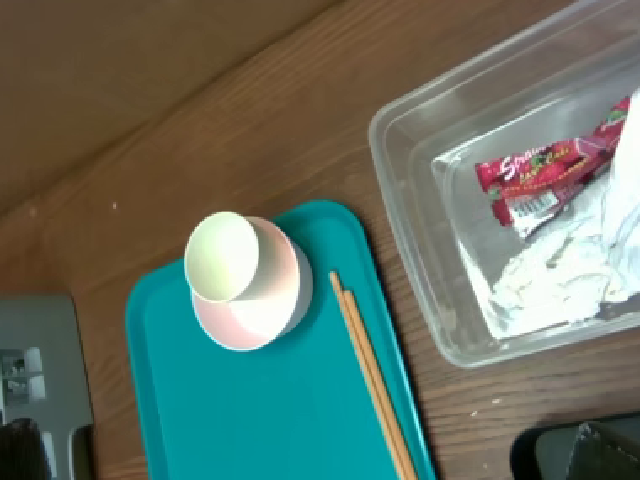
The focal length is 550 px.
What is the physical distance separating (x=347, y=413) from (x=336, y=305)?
0.311ft

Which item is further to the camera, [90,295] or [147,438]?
[90,295]

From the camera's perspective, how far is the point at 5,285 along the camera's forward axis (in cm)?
75.7

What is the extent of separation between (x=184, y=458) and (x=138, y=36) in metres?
0.42

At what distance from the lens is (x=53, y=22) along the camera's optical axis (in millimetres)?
472

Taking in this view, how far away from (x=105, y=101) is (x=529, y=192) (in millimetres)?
454

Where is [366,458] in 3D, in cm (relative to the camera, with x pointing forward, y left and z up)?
(46.0, -3.9, -18.6)

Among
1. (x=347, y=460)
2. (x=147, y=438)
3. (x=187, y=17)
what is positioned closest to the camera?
(x=347, y=460)

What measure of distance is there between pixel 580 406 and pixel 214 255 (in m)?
0.30

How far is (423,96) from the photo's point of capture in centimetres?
37.6

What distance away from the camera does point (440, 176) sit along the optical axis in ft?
1.53

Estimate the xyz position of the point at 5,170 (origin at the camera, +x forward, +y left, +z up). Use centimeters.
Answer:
(67.7, 39.7, 8.7)

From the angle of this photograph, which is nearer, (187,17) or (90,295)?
(187,17)

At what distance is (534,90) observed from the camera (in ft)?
1.37

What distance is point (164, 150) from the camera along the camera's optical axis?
0.64 m

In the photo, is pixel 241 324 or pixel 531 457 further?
pixel 241 324

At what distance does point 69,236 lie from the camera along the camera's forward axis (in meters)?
0.70

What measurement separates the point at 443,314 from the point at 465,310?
0.03m

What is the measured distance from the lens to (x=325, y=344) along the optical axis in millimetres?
495

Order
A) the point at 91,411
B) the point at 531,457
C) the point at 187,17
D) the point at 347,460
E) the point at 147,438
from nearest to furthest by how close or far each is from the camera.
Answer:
the point at 531,457 → the point at 347,460 → the point at 187,17 → the point at 147,438 → the point at 91,411

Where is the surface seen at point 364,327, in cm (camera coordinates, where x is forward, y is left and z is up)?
(47.8, -3.9, -7.7)

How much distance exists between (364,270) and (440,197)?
90mm

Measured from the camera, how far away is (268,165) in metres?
0.56
